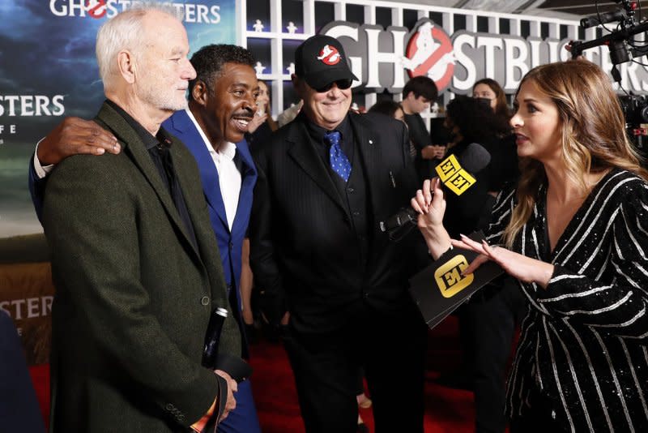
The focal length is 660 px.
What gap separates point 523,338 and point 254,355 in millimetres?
3229

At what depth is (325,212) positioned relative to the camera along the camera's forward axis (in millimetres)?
2381

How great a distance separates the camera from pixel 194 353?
167cm

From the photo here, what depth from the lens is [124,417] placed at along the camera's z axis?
5.00 ft

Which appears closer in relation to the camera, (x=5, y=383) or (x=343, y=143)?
(x=5, y=383)

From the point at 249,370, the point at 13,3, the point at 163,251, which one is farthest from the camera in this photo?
the point at 13,3

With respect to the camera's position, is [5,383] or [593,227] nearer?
[5,383]

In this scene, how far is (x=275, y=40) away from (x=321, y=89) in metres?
3.71

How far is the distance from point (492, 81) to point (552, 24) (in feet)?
11.0

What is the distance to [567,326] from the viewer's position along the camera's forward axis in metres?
1.71

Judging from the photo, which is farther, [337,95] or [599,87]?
[337,95]

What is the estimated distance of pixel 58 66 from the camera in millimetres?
4480

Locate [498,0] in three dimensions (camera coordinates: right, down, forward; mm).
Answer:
(1892, -2340, 7207)

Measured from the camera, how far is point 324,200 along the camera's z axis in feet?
7.82

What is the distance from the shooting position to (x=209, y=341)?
5.68 ft

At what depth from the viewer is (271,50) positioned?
235 inches

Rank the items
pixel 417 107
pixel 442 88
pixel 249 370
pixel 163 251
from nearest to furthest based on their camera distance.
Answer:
1. pixel 163 251
2. pixel 249 370
3. pixel 417 107
4. pixel 442 88

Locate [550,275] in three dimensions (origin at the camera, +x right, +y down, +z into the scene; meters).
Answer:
(0.55, 0.14, 1.62)

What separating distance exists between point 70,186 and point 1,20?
11.3 feet

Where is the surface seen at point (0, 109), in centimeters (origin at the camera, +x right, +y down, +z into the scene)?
(-210, -69, 431)

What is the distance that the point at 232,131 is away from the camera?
242cm

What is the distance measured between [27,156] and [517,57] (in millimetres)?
5155

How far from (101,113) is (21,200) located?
3.12 meters
